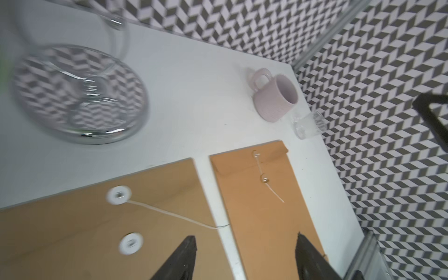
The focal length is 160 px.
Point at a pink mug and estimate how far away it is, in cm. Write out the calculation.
Location: (276, 97)
Edges: (253, 74), (287, 111)
Span in pixels = √((287 − 253)² + (111 − 74)²) = 50 px
True span ≈ 13.2 cm
Distance from the camera = focal length × true span ÷ span in pixels = 160 × 13.2 ÷ 50 = 42.2 cm
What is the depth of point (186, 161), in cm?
29.5
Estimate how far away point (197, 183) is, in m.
0.293
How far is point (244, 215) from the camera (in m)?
0.325
